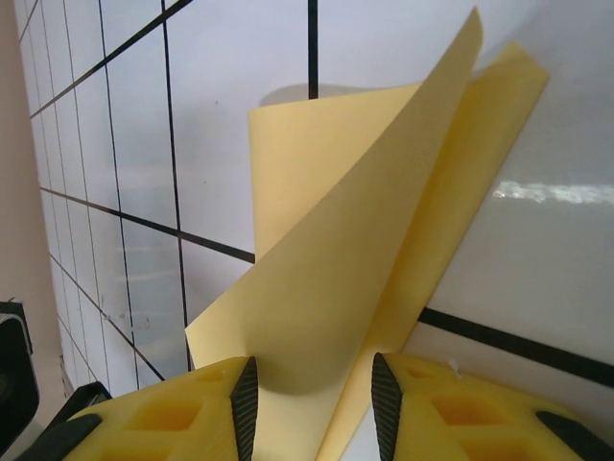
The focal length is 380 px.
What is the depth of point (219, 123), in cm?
14.6
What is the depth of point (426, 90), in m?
0.078
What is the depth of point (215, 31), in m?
0.139
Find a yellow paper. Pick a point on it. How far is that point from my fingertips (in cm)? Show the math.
Where the fingertips would meet: at (315, 374), depth ~ 9.3 cm
Yellow paper: at (497, 103), depth ~ 7.0 cm
Forward = object depth - fingertip depth = 7.0 - 9.3 = -2.3 cm
Right of the fingertips ~ 3.3 cm
Down from the fingertips ~ -5.9 cm
Total distance = sqrt(forward**2 + right**2 + down**2) = sqrt((-2.3)**2 + 3.3**2 + (-5.9)**2) = 7.1 cm
